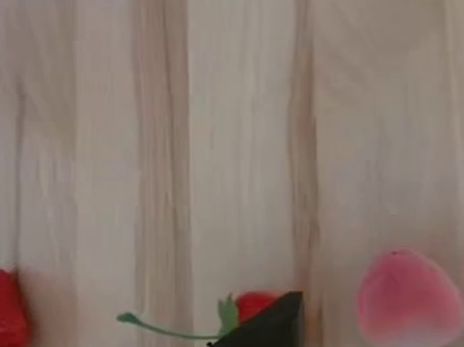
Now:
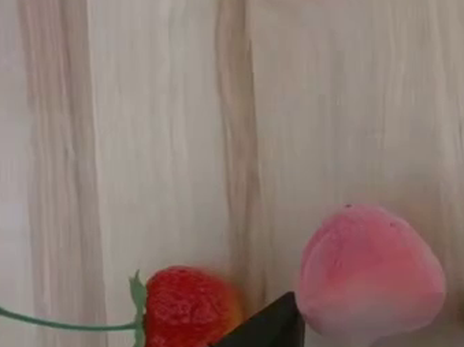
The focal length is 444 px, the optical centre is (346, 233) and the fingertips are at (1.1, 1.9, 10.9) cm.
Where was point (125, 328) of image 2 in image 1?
[210, 338]
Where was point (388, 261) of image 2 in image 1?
[425, 297]
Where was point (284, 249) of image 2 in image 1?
[337, 281]
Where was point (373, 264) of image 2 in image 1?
[414, 299]
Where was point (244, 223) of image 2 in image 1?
[306, 260]
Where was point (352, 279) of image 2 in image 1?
[398, 310]
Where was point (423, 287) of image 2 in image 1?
[450, 315]
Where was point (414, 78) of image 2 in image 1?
[439, 147]
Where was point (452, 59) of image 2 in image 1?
out of view
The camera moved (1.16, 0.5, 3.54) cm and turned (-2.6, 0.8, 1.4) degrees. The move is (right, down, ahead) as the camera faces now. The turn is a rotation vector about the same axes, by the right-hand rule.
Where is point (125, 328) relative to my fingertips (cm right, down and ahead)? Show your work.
Match in image 1: (210, 338)
Lens distortion: small
With the camera's turn undone = (210, 338) rotated by (2.6, -0.8, -1.4) degrees = (207, 321)
Disparity in x = 207 − 125 = 82 px
Pixels from centre = 207 − 346 = -139 px
Depth = (focal length × move right − pixels from centre × move ahead) ÷ disparity = (444 × 1.16 − (-139) × 3.54) ÷ 82 = (515.04 − (-492.06)) ÷ 82 = 1007.1 ÷ 82 = 12.3 cm
Right of the camera = (x − centre x) × depth ÷ focal length = (125 − 346) × 12.3 ÷ 444 = -6.1 cm
Down from the camera = (y − centre y) × depth ÷ focal length = (328 − 233) × 12.3 ÷ 444 = 2.6 cm
Offset = (right, down, depth) − fingertips = (-6.1, 2.6, 12.3) − (1.1, 1.9, 10.9) = (-7.2, 0.7, 1.4) cm
Between the fingers? no
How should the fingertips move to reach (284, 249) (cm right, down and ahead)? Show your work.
Match in image 1: (337, 281)
Lens distortion: small
With the camera's turn undone = (337, 281) rotated by (2.6, -0.8, -1.4) degrees = (332, 261)
Disparity in x = 332 − 284 = 48 px
Pixels from centre = 332 − 346 = -14 px
Depth = (focal length × move right − pixels from centre × move ahead) ÷ disparity = (444 × 1.16 − (-14) × 3.54) ÷ 48 = (515.04 − (-49.56)) ÷ 48 = 564.6 ÷ 48 = 11.8 cm
Right of the camera = (x − centre x) × depth ÷ focal length = (284 − 346) × 11.8 ÷ 444 = -1.6 cm
Down from the camera = (y − centre y) × depth ÷ focal length = (249 − 233) × 11.8 ÷ 444 = 0.4 cm
Offset = (right, down, depth) − fingertips = (-1.6, 0.4, 11.8) − (1.1, 1.9, 10.9) = (-2.7, -1.5, 0.9) cm
Between the fingers? maybe
